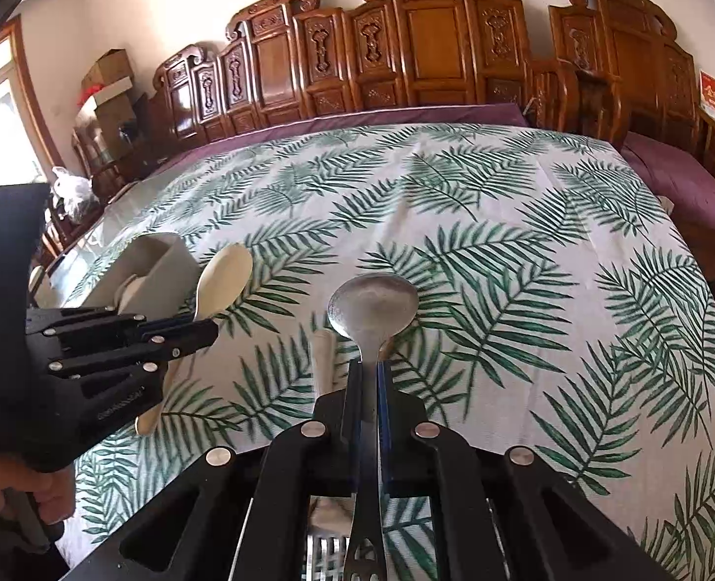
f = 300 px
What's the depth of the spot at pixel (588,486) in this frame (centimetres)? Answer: around 10.2 centimetres
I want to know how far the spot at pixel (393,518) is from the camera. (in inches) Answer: around 4.9 inches
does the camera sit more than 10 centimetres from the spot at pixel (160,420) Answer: yes
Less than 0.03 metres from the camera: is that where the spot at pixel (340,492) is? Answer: no
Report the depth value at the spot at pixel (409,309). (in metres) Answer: around 0.137 metres
